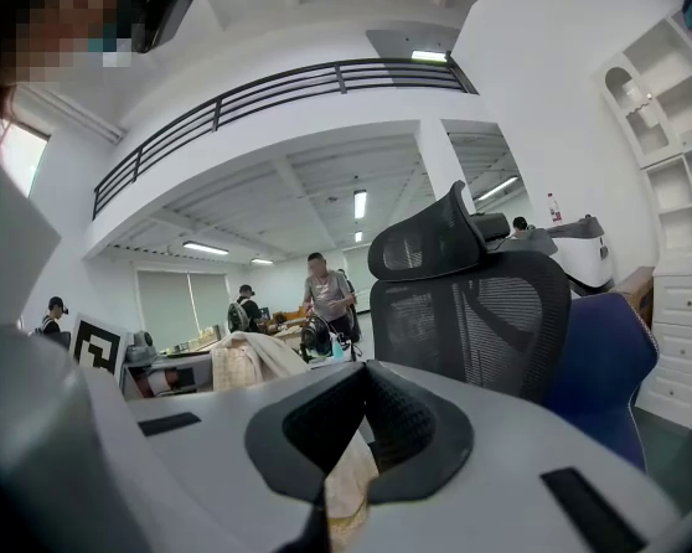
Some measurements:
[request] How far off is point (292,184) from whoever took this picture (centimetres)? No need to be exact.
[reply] 224 centimetres
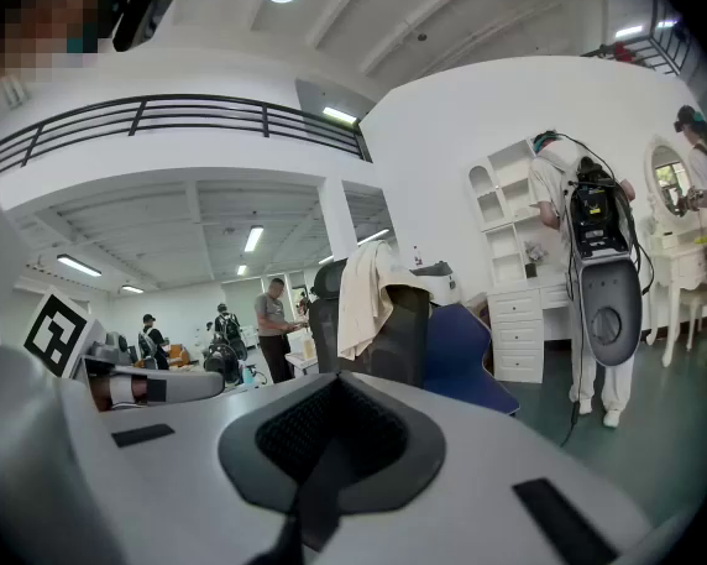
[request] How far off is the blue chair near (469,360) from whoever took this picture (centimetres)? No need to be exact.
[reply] 90 centimetres
